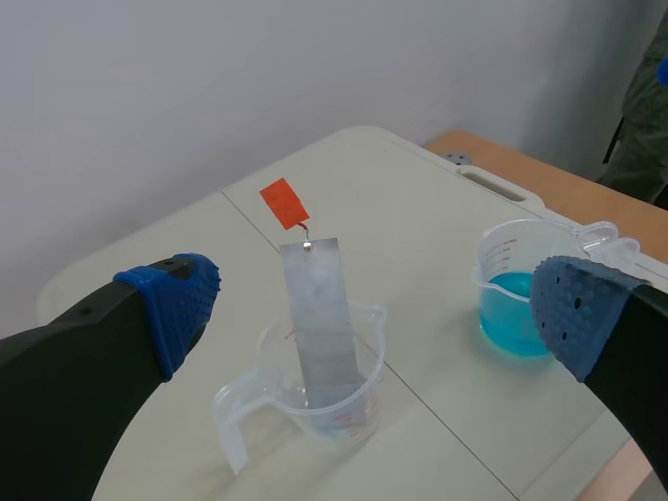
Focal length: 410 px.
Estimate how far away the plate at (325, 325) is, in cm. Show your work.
Real size ≈ 4.4 cm
Edges: (294, 328), (350, 317)
Size in the image = √((350 - 294)² + (328 - 317)²) = 57 px
Depth = focal length × real size / size in the image = 410 × 4.4 / 57 = 31.6 cm
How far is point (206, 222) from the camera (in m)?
0.569
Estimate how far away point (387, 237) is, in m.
0.492
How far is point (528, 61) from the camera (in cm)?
108.8
